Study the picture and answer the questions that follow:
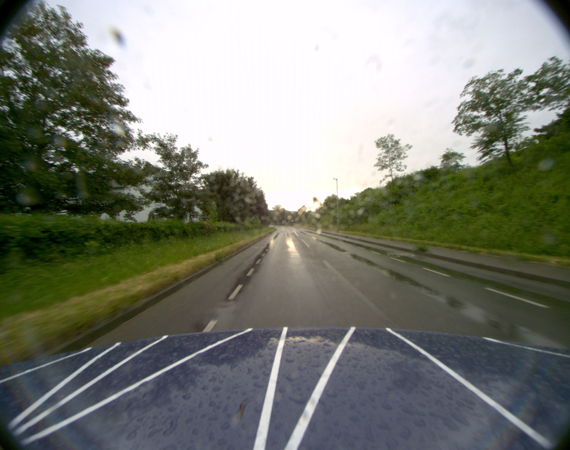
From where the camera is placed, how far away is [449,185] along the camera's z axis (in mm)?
19455

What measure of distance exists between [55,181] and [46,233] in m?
2.77

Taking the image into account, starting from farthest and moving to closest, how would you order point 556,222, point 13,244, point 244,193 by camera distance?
1. point 244,193
2. point 556,222
3. point 13,244

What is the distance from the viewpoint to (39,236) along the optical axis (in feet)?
18.7

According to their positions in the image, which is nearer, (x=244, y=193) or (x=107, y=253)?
(x=107, y=253)

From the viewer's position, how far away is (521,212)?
893 cm

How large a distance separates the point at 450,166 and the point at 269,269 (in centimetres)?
2713

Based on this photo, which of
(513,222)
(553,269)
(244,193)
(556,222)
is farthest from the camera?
(244,193)

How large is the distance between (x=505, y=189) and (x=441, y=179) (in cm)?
1192

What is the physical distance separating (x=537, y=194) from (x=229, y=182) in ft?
95.9

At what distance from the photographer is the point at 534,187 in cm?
1050

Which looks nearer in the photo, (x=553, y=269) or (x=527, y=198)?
(x=553, y=269)

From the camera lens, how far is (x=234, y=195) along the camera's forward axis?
30.4 meters

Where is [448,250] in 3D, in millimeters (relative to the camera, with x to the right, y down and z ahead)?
(7650, 1111, 9411)

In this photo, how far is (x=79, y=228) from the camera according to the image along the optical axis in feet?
22.7

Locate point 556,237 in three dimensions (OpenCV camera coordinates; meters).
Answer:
(9.59, 0.37, 7.11)

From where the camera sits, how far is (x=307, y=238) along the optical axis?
22.3m

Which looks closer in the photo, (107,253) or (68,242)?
(68,242)

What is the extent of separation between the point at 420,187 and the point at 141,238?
27.1 metres

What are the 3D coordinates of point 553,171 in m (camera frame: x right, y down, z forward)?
(14.52, -3.05, 10.89)

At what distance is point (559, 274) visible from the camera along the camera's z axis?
549cm

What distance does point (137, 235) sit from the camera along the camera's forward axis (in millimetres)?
9960

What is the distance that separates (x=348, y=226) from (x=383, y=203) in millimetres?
6658
